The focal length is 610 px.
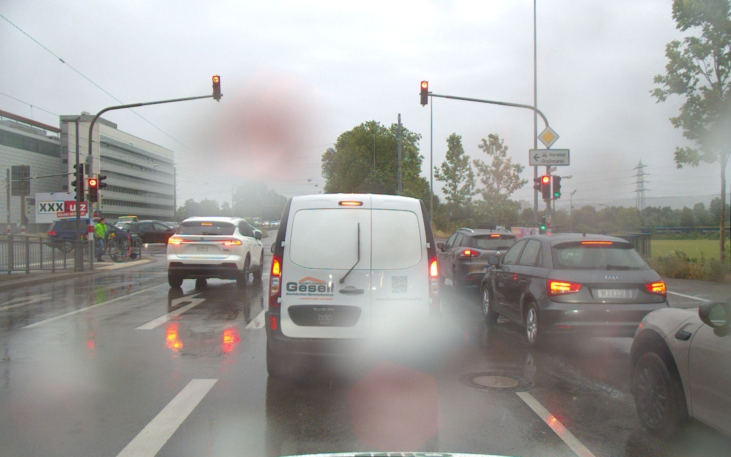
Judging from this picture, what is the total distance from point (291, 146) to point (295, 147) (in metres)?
0.06

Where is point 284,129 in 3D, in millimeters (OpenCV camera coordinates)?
(-793, -829, 5621)

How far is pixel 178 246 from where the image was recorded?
1408 cm

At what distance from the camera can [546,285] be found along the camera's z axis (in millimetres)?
7553

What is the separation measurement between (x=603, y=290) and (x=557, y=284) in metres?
0.54

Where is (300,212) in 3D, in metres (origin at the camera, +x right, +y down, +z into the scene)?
(-0.68, -0.11, 5.84)

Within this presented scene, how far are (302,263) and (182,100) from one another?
1878 centimetres

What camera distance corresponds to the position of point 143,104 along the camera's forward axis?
74.7 ft

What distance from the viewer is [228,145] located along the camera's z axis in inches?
555

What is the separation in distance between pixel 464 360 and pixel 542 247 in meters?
2.43

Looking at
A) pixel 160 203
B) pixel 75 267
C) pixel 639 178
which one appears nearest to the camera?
pixel 160 203

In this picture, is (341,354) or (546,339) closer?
(341,354)

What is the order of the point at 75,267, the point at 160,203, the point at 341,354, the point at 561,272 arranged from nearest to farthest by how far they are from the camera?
the point at 341,354, the point at 561,272, the point at 160,203, the point at 75,267

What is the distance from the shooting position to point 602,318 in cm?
725

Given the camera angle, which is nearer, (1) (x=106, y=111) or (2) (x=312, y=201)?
(2) (x=312, y=201)

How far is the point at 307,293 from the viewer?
226 inches

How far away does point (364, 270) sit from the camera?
576 cm

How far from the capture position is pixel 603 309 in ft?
23.7

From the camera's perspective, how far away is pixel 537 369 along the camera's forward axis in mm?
7411

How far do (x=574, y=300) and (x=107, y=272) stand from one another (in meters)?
16.2

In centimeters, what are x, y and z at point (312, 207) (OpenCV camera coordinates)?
(-56, -15, 582)

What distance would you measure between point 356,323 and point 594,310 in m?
3.16
